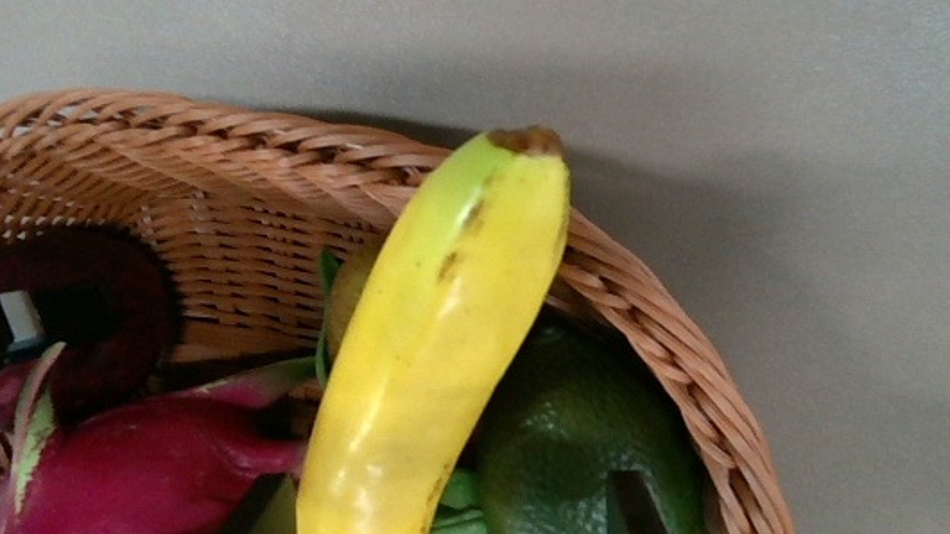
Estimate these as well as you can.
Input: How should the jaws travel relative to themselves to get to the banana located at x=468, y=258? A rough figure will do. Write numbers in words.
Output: right one centimetre / up six centimetres / back one centimetre
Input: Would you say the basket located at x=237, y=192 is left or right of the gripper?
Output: left
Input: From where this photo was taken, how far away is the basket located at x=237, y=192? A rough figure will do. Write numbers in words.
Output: twenty-six centimetres
